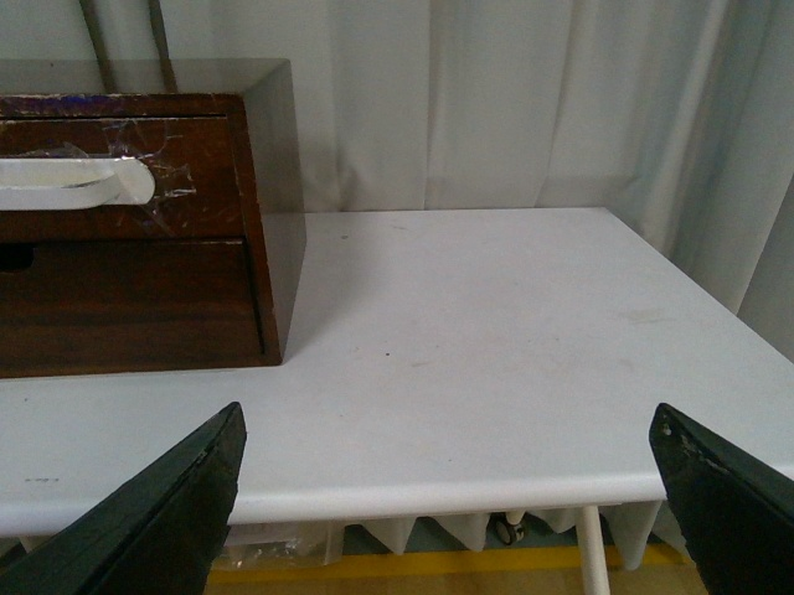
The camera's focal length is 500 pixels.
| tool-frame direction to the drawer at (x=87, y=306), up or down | down |
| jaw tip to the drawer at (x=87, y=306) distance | 350 mm |
